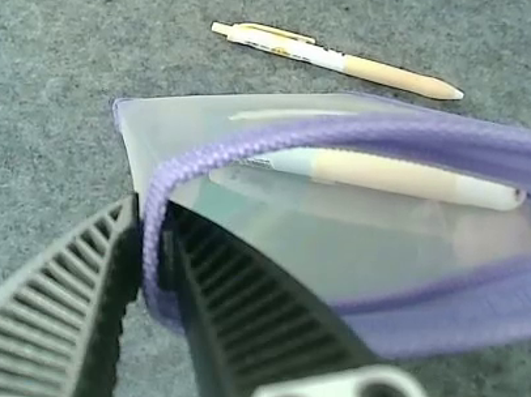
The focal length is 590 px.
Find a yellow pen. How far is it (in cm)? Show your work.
Pixel: (335, 58)
Endpoints: (214, 23), (462, 95)
Apparent size = √((462 − 214)² + (95 − 23)²) = 258 px
Physical size ≈ 14.4 cm
Distance from the camera = focal length × physical size ÷ apparent size = 590 × 14.4 ÷ 258 = 32.9 cm
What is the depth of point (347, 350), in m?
0.09
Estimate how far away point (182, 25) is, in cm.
34.0
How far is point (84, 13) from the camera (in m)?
0.34
